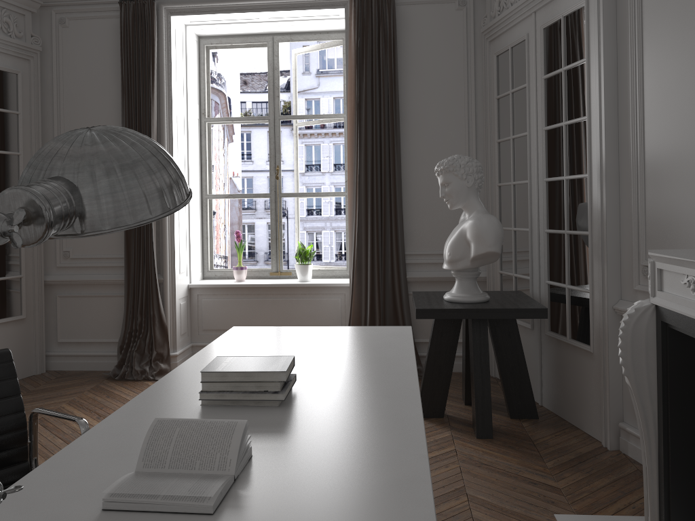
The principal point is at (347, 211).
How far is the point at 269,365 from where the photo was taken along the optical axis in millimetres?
1839

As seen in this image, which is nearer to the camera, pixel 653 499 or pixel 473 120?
pixel 653 499

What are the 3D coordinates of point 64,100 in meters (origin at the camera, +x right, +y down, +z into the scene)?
(-2.43, -0.96, 5.16)

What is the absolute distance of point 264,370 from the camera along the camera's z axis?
1.79 metres

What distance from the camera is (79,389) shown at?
457 centimetres

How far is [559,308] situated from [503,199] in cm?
103

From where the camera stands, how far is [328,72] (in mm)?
8543

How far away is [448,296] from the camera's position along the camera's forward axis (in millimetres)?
3735

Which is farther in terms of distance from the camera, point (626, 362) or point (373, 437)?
point (626, 362)

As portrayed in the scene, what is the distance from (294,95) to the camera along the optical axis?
6158 millimetres

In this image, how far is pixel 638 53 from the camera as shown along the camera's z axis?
3075 millimetres

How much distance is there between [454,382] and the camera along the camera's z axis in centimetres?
456

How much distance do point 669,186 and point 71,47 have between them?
471 centimetres

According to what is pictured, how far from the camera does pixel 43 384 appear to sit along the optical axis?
4731 mm

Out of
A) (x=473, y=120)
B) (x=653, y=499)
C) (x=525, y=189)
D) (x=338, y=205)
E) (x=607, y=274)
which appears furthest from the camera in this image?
(x=338, y=205)

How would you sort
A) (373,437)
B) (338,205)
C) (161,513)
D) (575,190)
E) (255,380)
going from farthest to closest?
1. (338,205)
2. (575,190)
3. (255,380)
4. (373,437)
5. (161,513)

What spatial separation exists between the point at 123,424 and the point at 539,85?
3.30 m

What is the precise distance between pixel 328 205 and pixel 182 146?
11.4 ft

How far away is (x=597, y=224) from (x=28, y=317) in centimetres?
442

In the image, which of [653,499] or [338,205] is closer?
[653,499]

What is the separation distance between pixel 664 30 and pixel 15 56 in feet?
15.4

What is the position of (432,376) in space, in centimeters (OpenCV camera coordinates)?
(54, 105, 381)

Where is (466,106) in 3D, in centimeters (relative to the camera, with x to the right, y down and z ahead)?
(97, -86, 488)
